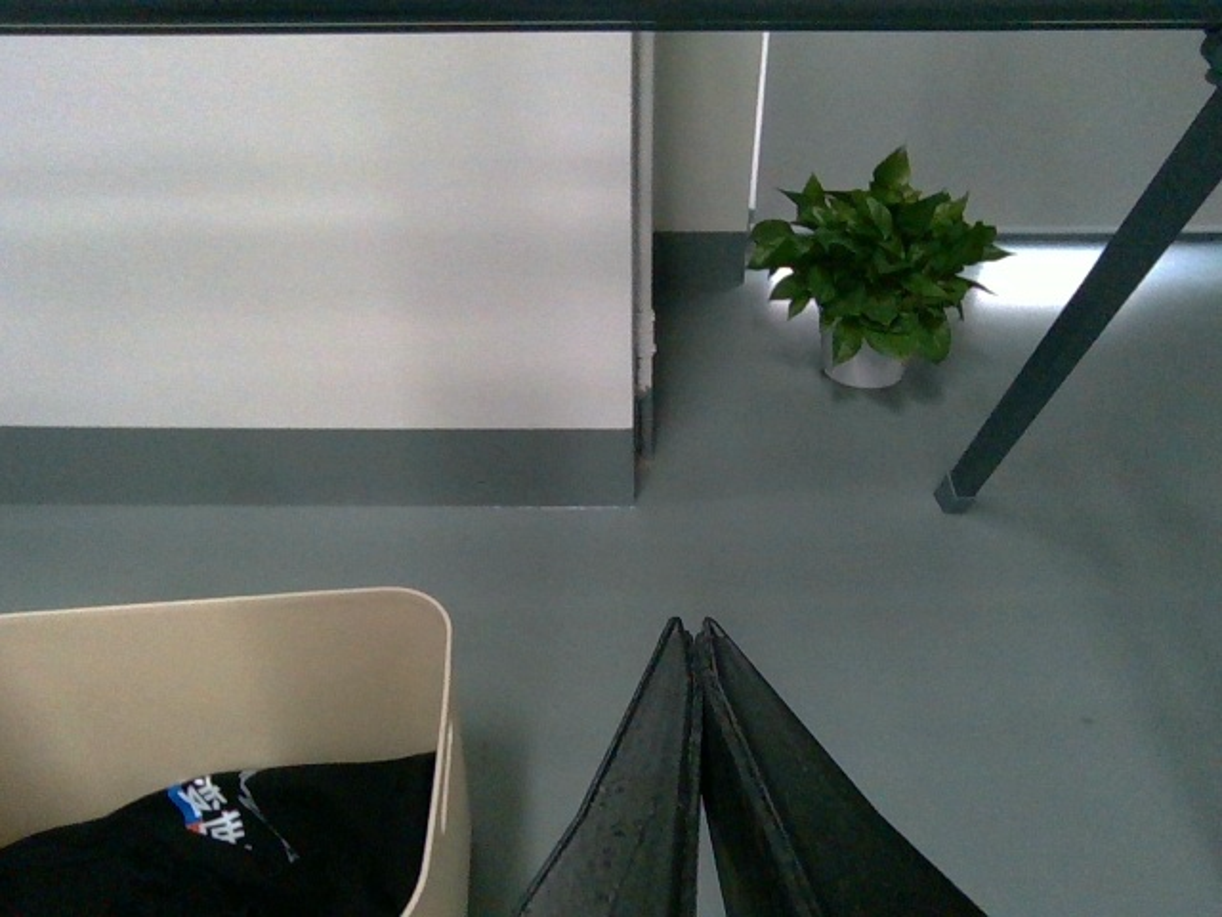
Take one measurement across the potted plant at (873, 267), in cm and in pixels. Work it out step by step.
True size: about 30.4 cm
Edge pixels: (819, 308), (966, 199)
Apparent size = sqrt((966 - 819)^2 + (308 - 199)^2) = 183 px
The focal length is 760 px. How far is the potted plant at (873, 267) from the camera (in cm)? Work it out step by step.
Depth = focal length * true size / apparent size = 760 * 30.4 / 183 = 126.3 cm
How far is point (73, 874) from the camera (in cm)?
52.8
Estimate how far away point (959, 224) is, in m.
1.256
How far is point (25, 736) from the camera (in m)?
0.538
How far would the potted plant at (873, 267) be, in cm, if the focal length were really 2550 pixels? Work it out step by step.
Depth = focal length * true size / apparent size = 2550 * 30.4 / 183 = 423.6 cm
